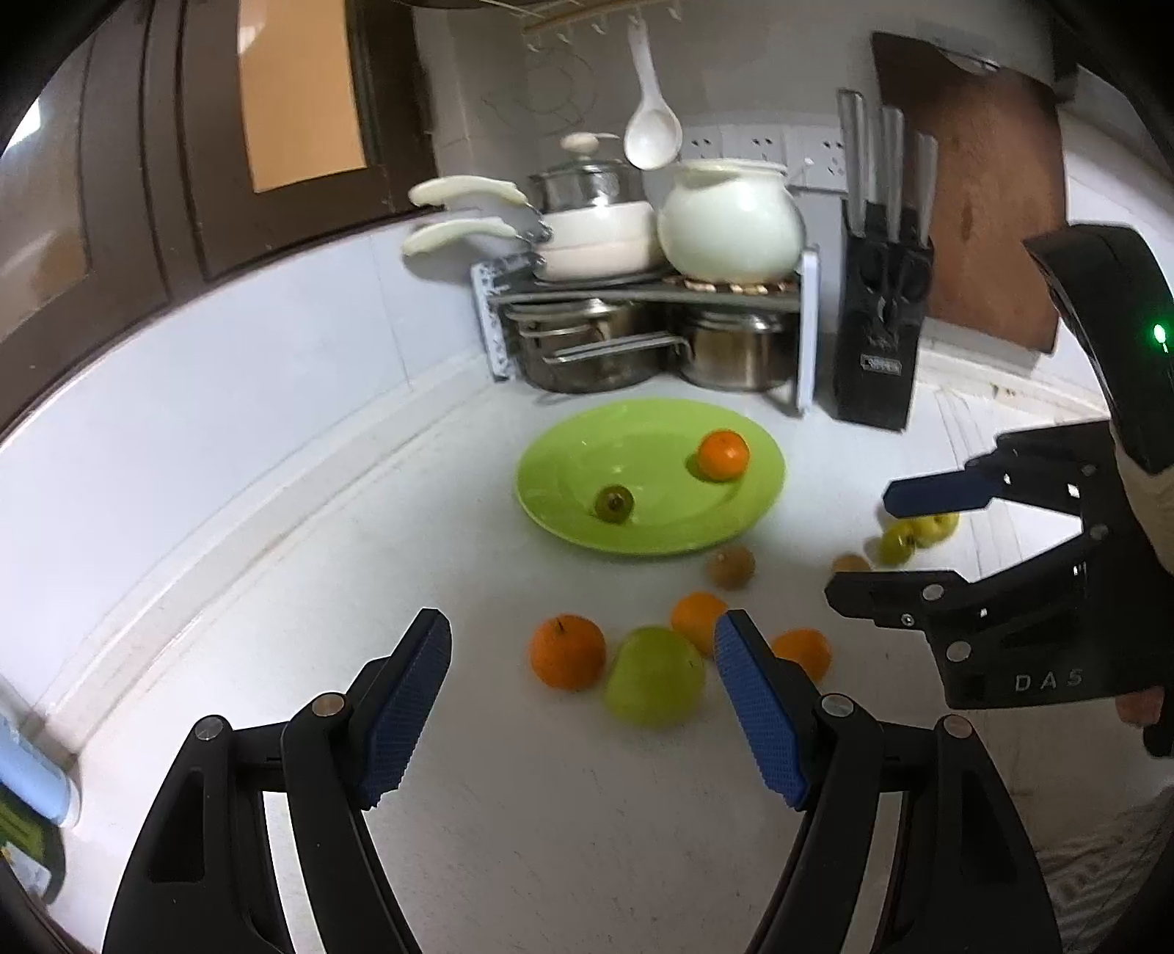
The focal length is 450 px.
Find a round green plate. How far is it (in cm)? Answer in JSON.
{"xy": [642, 445], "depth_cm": 41.4}
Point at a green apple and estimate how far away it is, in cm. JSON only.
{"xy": [658, 674], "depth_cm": 18.5}
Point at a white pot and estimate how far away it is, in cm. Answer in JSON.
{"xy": [731, 223], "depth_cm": 34.0}
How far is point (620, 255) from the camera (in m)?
0.447
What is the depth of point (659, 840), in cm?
15.7
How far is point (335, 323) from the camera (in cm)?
39.5
